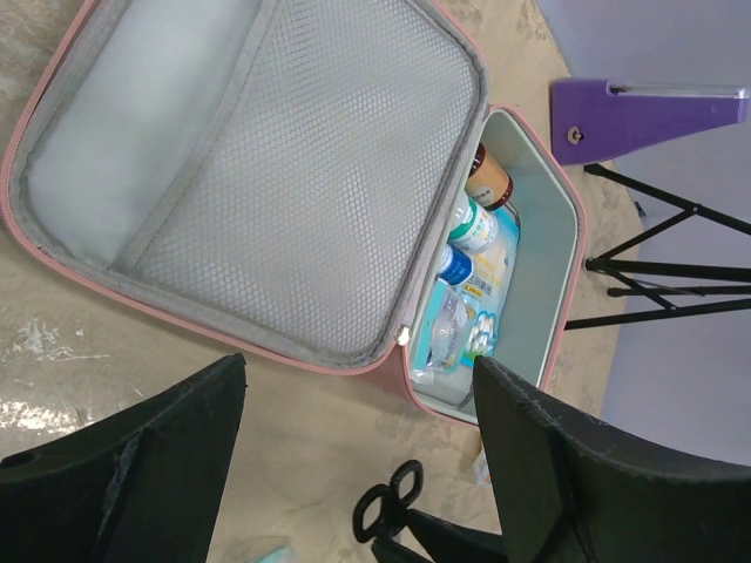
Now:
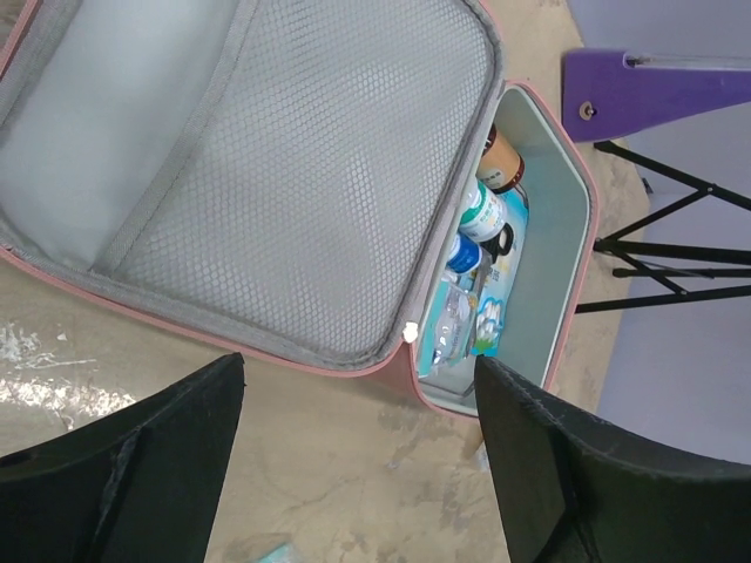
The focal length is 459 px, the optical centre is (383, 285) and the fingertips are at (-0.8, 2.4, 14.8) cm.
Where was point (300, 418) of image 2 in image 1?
[299, 421]
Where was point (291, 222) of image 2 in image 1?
[291, 229]
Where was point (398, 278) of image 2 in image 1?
[391, 283]
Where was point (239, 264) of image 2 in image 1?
[244, 266]
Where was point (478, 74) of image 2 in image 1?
[464, 98]
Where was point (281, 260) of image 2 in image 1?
[281, 264]
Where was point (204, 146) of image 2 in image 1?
[214, 158]
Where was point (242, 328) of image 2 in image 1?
[245, 326]
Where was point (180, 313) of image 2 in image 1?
[188, 310]
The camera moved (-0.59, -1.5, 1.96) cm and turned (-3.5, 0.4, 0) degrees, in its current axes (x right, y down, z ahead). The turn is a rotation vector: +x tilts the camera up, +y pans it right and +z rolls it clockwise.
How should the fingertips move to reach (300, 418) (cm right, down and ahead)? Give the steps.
In image 1: (299, 421)
Lens distortion: small
Without the rotation = (299, 421) rotated by (3.5, -0.4, 0) degrees = (297, 391)
Shift in y = 391 - 418 = -27 px
Pixels from centre = 391 - 285 = 106 px
Depth = (focal length * move down - pixels from centre * move ahead) / shift = (459 * (-1.5) - 106 * 1.96) / (-27) = (-688.5 - 207.76) / (-27) = -896.26 / (-27) = 33.2 cm
Right of the camera = (x - centre x) * depth / focal length = (300 - 383) * 33.2 / 459 = -6.0 cm
Down from the camera = (y - centre y) * depth / focal length = (418 - 285) * 33.2 / 459 = 9.6 cm
From the fingertips = (right, down, depth) - fingertips = (-6.0, 9.6, 33.2) - (-0.8, 2.4, 14.8) = (-5.2, 7.2, 18.4) cm
Would the fingertips close on that exact spot? no
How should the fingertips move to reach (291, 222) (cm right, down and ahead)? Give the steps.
In image 1: (291, 229)
Lens distortion: small
Without the rotation = (291, 229) rotated by (3.5, -0.4, 0) degrees = (287, 200)
Shift in y = 200 - 222 = -22 px
Pixels from centre = 200 - 285 = -85 px
Depth = (focal length * move down - pixels from centre * move ahead) / shift = (459 * (-1.5) - (-85) * 1.96) / (-22) = (-688.5 - (-166.6)) / (-22) = -521.9 / (-22) = 23.7 cm
Right of the camera = (x - centre x) * depth / focal length = (291 - 383) * 23.7 / 459 = -4.8 cm
Down from the camera = (y - centre y) * depth / focal length = (222 - 285) * 23.7 / 459 = -3.3 cm
From the fingertips = (right, down, depth) - fingertips = (-4.8, -3.3, 23.7) - (-0.8, 2.4, 14.8) = (-4.0, -5.7, 8.9) cm
Would the fingertips close on that exact spot? no
